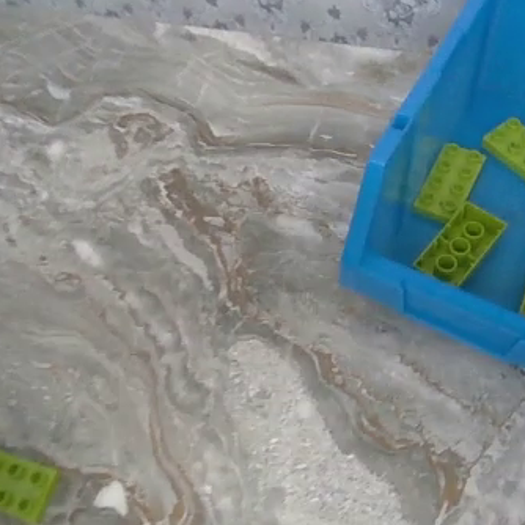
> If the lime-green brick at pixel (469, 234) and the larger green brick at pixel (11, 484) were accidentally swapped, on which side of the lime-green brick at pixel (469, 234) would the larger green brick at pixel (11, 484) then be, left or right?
Right.
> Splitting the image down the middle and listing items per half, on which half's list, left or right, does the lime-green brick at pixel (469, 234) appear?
Right.
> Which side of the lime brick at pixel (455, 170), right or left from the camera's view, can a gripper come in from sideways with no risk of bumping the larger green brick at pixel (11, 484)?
Right.
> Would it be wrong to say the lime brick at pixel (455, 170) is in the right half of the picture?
No.
